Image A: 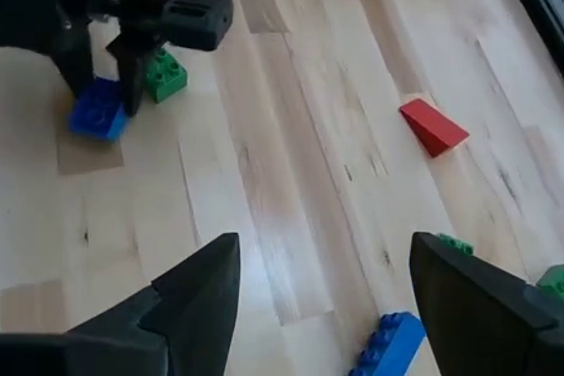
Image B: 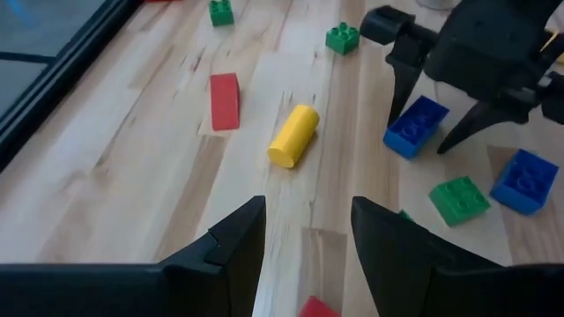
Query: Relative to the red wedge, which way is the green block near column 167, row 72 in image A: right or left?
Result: left
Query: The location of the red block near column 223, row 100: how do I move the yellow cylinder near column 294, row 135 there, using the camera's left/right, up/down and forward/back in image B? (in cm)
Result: 7.6 centimetres to the left, 4.4 centimetres up, 4.5 centimetres forward
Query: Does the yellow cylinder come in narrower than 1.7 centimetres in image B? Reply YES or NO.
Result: NO
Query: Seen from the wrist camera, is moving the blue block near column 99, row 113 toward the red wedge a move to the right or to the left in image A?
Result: right
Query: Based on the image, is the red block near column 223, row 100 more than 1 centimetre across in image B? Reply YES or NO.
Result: YES
